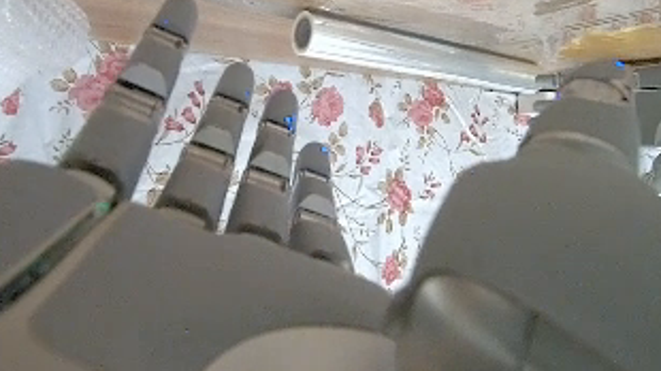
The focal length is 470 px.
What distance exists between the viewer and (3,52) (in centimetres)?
32.3

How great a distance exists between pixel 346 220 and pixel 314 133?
0.158m

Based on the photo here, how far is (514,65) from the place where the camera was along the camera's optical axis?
70.1cm

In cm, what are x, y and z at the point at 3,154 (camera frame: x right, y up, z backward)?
(-43.8, 3.9, -60.6)

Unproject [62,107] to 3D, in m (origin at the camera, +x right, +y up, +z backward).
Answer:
(-0.379, 0.102, -0.639)

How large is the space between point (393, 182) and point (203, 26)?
1.589 feet

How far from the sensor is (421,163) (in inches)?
37.00

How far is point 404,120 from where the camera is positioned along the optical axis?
916 millimetres

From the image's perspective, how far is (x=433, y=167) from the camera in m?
0.958

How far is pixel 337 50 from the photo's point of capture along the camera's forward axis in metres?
0.504

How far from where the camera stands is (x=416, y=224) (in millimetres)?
942

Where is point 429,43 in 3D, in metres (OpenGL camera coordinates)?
(0.124, 0.167, -0.592)

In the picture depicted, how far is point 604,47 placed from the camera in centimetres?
64.3

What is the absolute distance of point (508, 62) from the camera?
2.259ft
